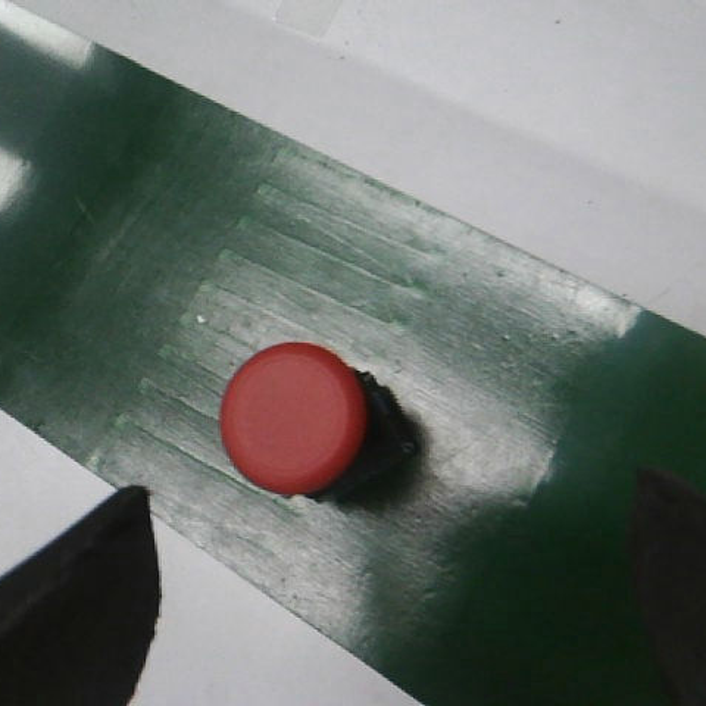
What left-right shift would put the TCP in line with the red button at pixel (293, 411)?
1.0 inches left
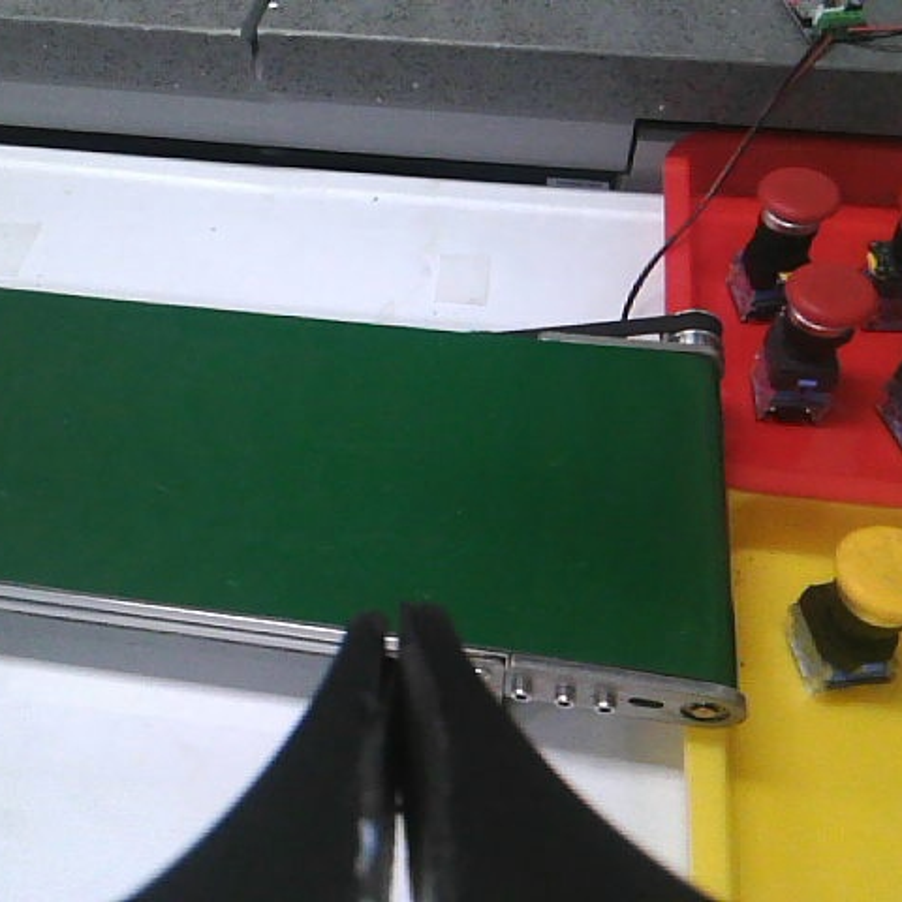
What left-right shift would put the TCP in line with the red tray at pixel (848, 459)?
8.4 inches right
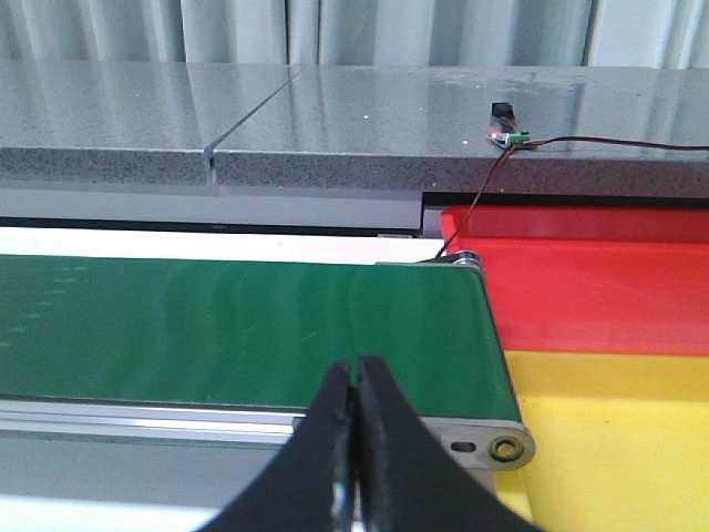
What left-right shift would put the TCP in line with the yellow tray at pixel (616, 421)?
6.4 inches right
